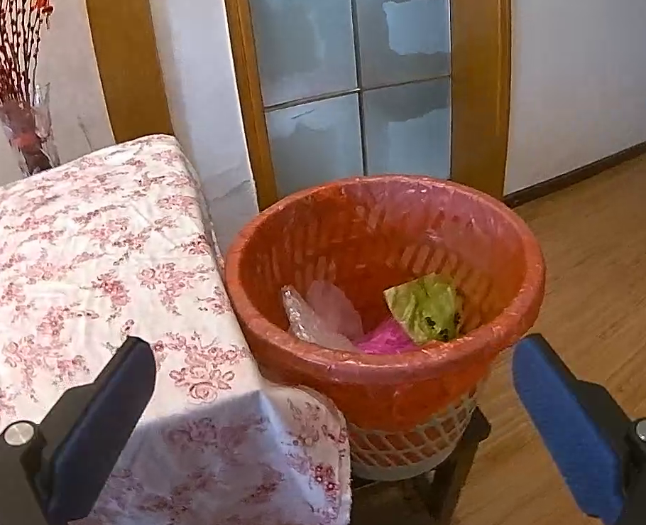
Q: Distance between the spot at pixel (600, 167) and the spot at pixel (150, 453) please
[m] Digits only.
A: 2.519
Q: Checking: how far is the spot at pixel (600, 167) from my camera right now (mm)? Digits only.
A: 2039
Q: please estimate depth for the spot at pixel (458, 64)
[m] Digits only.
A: 1.623
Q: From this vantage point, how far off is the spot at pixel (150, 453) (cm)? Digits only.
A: 24.9
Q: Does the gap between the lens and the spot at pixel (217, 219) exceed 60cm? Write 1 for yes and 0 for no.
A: 1
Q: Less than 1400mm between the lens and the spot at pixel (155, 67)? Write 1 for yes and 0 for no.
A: 1
